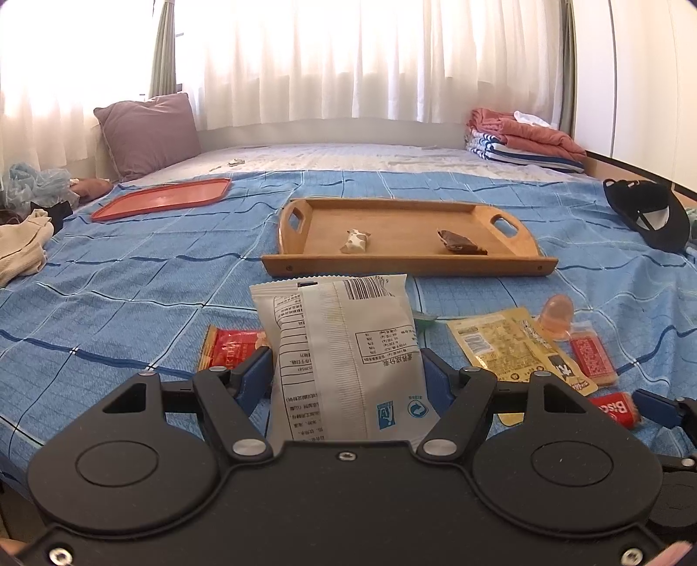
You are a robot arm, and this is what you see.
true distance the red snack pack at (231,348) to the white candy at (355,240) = 23.8 cm
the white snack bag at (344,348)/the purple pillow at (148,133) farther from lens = the purple pillow
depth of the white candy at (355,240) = 41.3 cm
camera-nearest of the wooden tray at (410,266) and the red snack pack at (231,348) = the red snack pack
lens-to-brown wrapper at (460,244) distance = 40.5 cm
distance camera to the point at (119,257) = 41.7 cm
